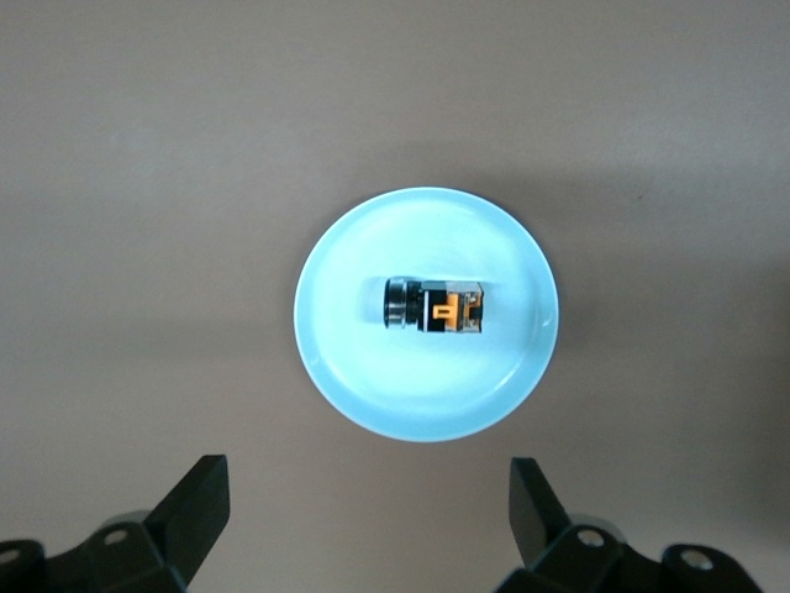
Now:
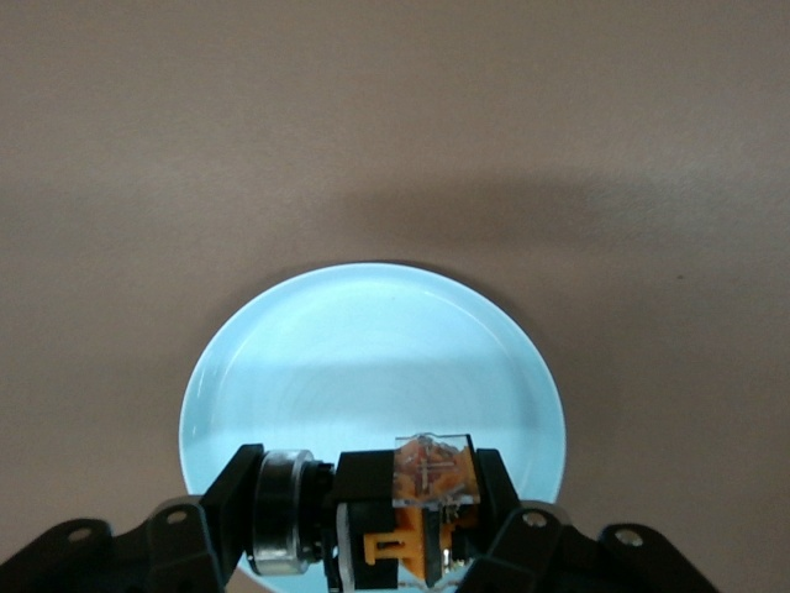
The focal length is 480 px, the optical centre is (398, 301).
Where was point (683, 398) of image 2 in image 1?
[643, 286]
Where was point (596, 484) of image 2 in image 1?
[582, 350]
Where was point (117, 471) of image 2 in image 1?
[245, 343]
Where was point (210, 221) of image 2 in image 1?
[313, 164]
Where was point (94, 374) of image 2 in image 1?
[231, 274]
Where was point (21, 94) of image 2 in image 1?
[189, 80]
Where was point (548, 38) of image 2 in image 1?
[544, 31]
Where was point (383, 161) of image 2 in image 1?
[431, 119]
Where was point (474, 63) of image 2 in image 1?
[493, 50]
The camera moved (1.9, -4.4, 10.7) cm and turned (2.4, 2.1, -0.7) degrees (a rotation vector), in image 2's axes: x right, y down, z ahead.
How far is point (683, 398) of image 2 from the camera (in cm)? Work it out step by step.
Same point in image 1: (643, 286)
Lens distortion: small
With the camera's turn undone = (643, 286) rotated by (-2.4, -2.1, 0.7) degrees = (621, 309)
Disparity in y = 309 − 398 = -89 px
Pixels from centre = 309 − 301 = 8 px
Depth = (focal length × move down − pixels from centre × move ahead) ÷ disparity = (480 × (-4.4) − 8 × 10.7) ÷ (-89) = (-2112 − 85.6) ÷ (-89) = -2197.6 ÷ (-89) = 24.7 cm
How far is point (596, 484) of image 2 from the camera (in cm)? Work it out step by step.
Same point in image 1: (582, 350)
Lens distortion: small
With the camera's turn undone = (582, 350) rotated by (-2.4, -2.1, 0.7) degrees = (562, 372)
Disparity in y = 372 − 484 = -112 px
Pixels from centre = 372 − 301 = 71 px
Depth = (focal length × move down − pixels from centre × move ahead) ÷ disparity = (480 × (-4.4) − 71 × 10.7) ÷ (-112) = (-2112 − 759.7) ÷ (-112) = -2871.7 ÷ (-112) = 25.6 cm
